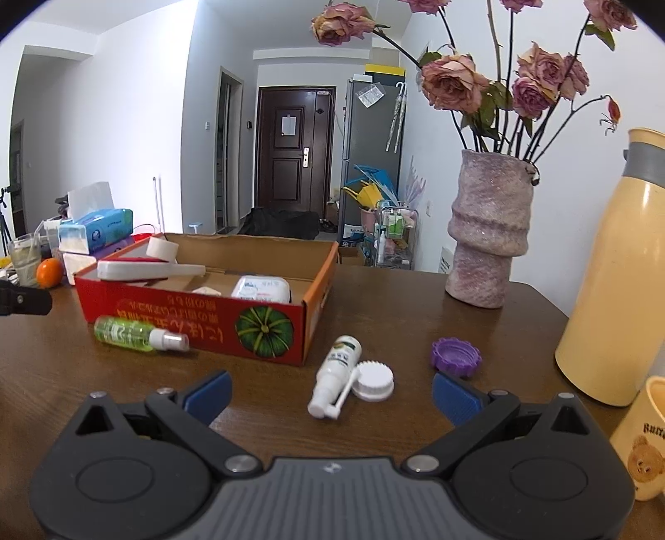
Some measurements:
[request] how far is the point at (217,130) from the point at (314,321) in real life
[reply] About 355.5 centimeters.
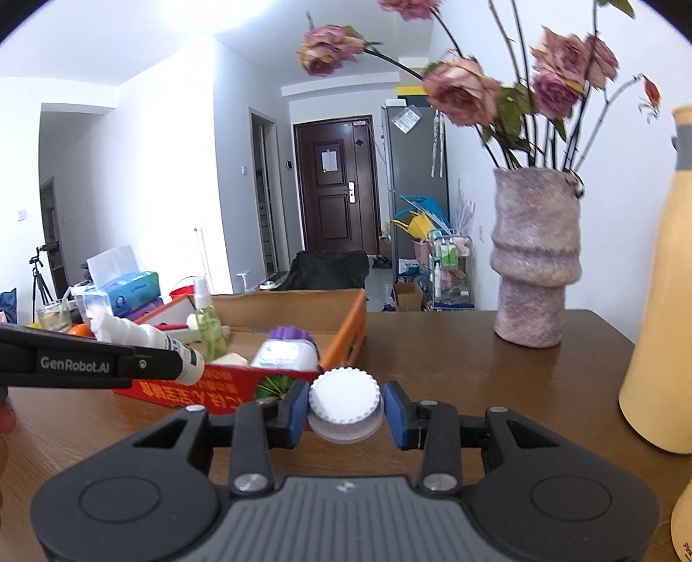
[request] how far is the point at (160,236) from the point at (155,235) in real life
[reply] About 7.0 centimeters.
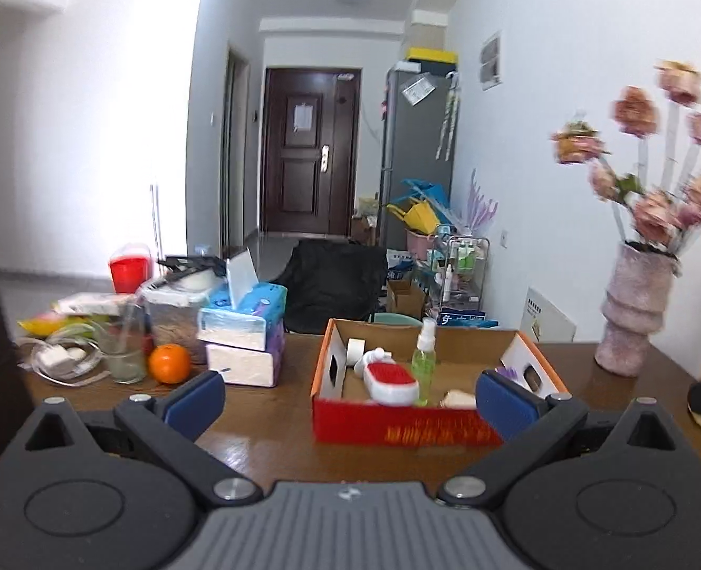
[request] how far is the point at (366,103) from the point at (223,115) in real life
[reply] About 182.2 centimeters.
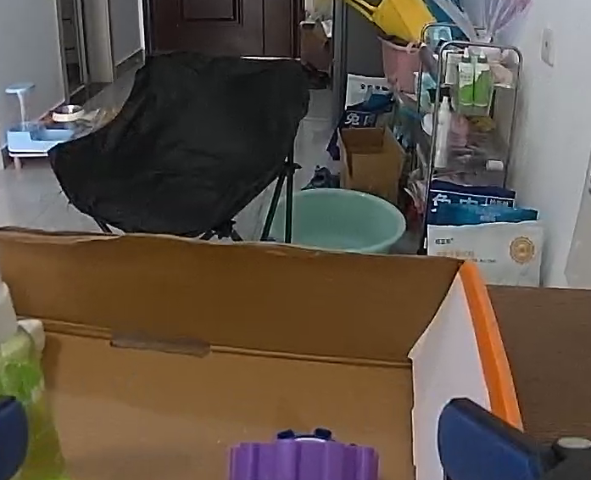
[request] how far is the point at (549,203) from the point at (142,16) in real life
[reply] About 371.3 centimeters.
